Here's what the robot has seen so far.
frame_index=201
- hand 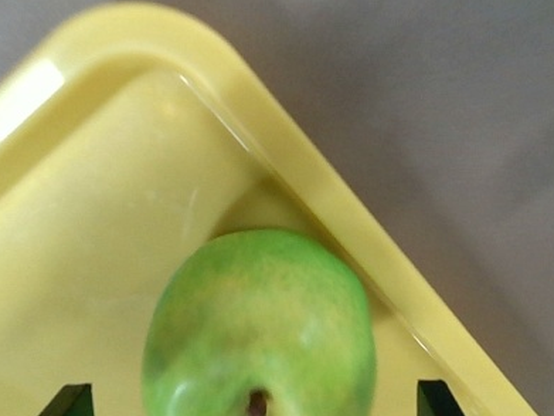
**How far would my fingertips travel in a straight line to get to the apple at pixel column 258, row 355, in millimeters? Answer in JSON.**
{"value_mm": 15}

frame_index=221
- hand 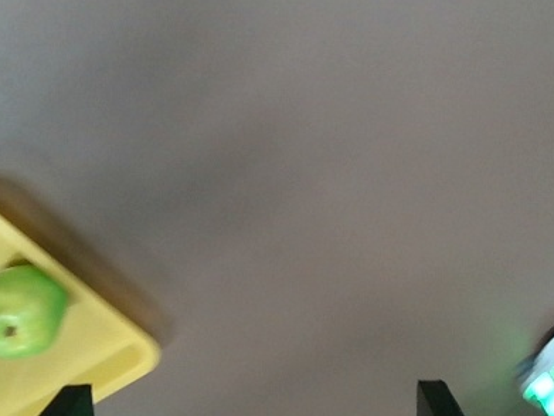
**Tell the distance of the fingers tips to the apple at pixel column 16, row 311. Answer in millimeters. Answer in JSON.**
{"value_mm": 393}

